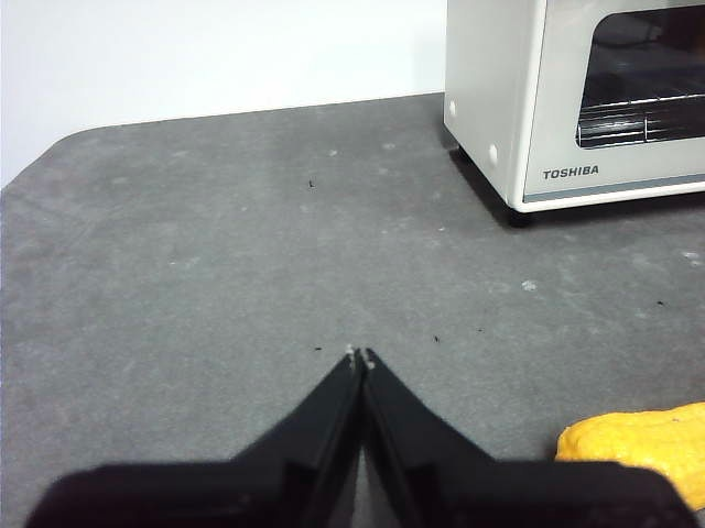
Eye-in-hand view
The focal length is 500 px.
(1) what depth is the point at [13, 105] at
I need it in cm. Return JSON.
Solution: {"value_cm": 68}
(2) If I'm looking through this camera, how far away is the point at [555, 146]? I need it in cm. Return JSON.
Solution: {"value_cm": 35}
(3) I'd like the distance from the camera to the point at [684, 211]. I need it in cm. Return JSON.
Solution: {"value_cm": 41}
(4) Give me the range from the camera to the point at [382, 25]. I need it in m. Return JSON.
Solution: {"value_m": 0.69}
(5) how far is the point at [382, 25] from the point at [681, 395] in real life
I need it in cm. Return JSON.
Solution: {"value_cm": 60}
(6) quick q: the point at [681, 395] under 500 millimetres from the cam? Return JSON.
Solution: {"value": true}
